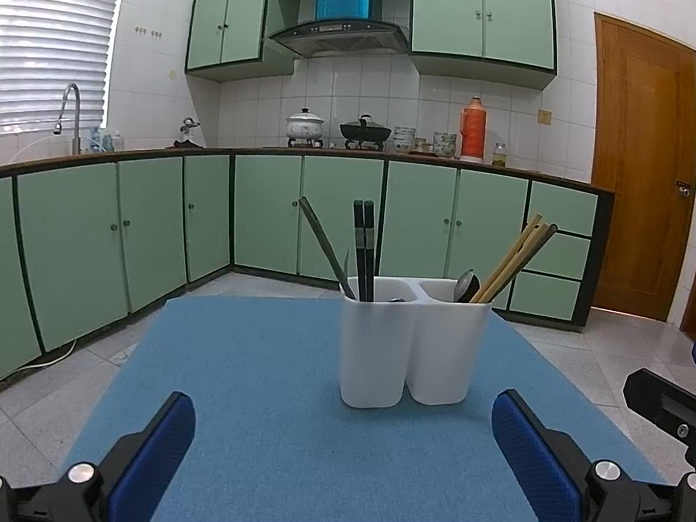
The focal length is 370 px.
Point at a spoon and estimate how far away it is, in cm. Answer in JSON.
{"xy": [465, 286], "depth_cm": 37.9}
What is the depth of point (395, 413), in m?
0.36
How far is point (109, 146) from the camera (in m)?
1.66
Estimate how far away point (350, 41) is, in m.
1.88
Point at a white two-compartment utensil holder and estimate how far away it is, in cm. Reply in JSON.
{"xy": [374, 330], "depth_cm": 33.4}
